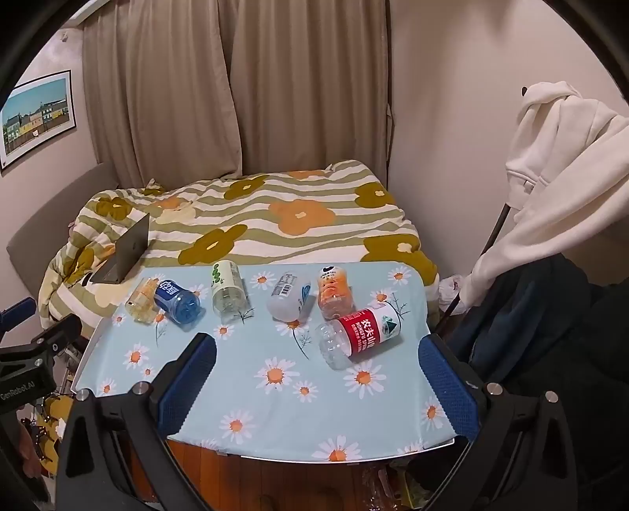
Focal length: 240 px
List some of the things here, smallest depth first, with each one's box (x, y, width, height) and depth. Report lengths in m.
1. clear plastic bottle: [314, 303, 87, 67]; 0.344 m
2. clear plastic bottle: [318, 266, 36, 54]; 0.390 m
3. blue plastic bottle: [154, 279, 47, 45]; 0.393 m
4. clear plastic bottle: [267, 272, 44, 51]; 0.393 m
5. clear plastic bottle: [125, 279, 34, 45]; 0.395 m
6. clear plastic bottle: [211, 260, 37, 63]; 0.411 m
7. laptop: [90, 214, 60, 70]; 0.803 m
8. striped floral blanket: [39, 160, 397, 177]; 1.054 m

